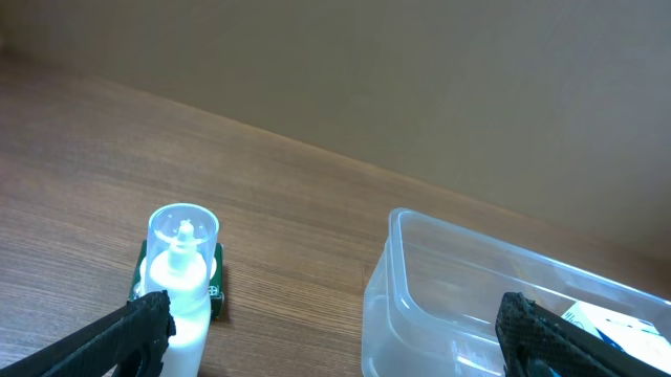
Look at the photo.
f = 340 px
Can you tell me the distance from the gripper's fingers to the green box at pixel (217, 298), in inches?
It's 7.7 inches.

